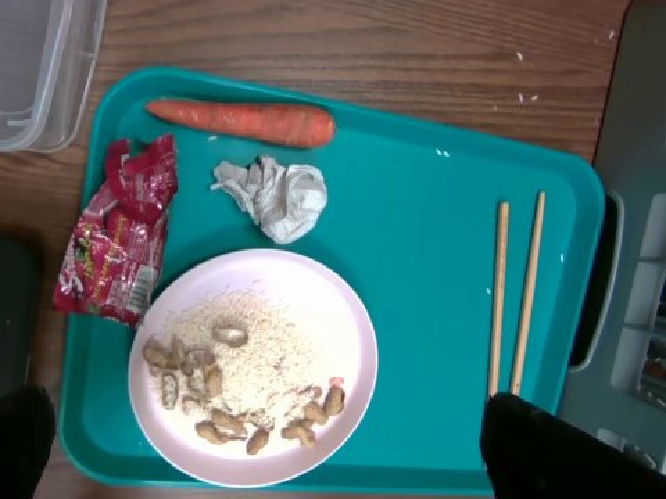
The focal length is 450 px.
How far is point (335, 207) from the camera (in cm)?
34.8
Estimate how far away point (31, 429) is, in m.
0.09
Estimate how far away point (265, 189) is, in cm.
30.4
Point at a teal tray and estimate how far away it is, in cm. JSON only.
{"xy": [423, 175], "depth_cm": 35.7}
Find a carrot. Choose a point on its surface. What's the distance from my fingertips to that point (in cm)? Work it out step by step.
Where the fingertips would meet: at (264, 409), depth ≈ 9.5 cm
Carrot: at (297, 125), depth ≈ 30.6 cm
Forward = object depth - fingertip depth = 30.6 - 9.5 = 21.1 cm
Right of the fingertips ≈ 2.0 cm
Down from the fingertips ≈ -11.8 cm
Total distance = sqrt(forward^2 + right^2 + down^2) = sqrt(21.1^2 + 2.0^2 + (-11.8)^2) = 24.3 cm
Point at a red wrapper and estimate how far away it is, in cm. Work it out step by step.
Pixel: (111, 268)
Opposite edges: (98, 314), (146, 149)
Apparent size = sqrt((146 - 98)^2 + (314 - 149)^2) = 172 px
Real size ≈ 11.5 cm
Distance from the camera = focal length * real size / apparent size = 450 * 11.5 / 172 = 30.1 cm
